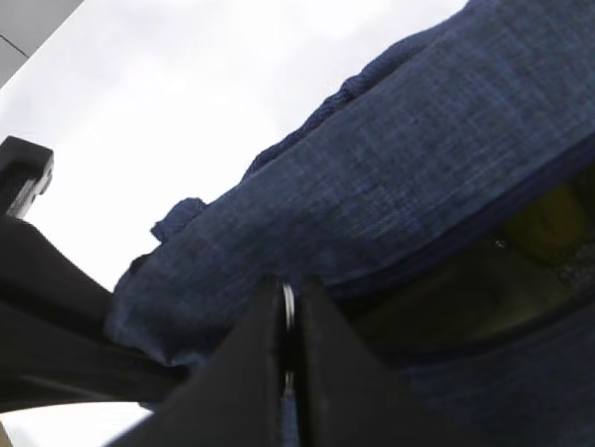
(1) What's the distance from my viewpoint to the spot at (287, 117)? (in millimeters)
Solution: About 396 millimeters from the camera.
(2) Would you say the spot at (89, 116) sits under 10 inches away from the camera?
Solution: no
